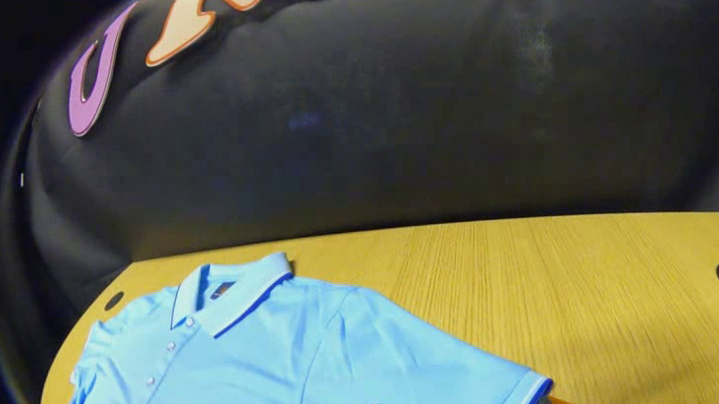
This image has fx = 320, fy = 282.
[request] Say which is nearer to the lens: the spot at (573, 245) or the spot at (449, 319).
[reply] the spot at (449, 319)
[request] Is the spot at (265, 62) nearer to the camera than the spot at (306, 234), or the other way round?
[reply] the spot at (265, 62)
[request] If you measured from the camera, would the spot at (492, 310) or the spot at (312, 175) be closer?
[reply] the spot at (492, 310)
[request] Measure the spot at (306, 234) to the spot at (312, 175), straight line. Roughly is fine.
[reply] approx. 88 millimetres
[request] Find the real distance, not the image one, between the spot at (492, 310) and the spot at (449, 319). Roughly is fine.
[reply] approx. 29 millimetres
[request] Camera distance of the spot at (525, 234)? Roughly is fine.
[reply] approx. 247 millimetres
